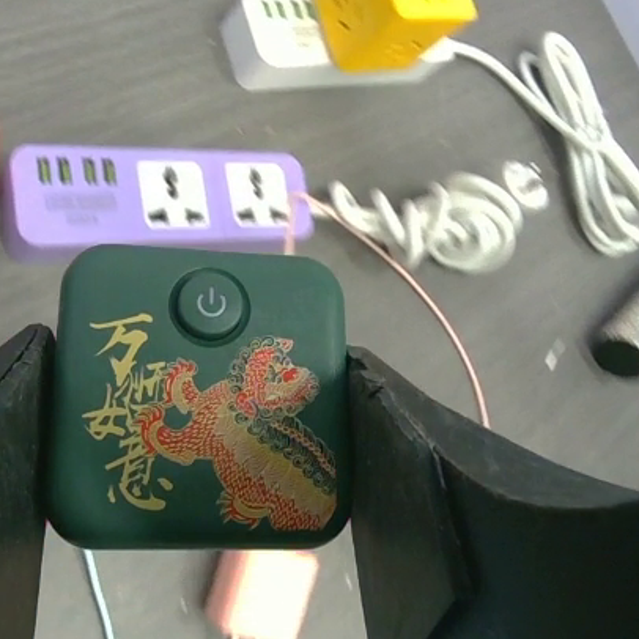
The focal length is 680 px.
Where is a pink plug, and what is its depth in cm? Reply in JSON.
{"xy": [260, 595], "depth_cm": 30.8}
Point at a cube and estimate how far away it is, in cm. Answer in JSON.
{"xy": [394, 2], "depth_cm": 35.8}
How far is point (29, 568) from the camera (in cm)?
11.7
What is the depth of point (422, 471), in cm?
9.1
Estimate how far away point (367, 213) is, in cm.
40.3
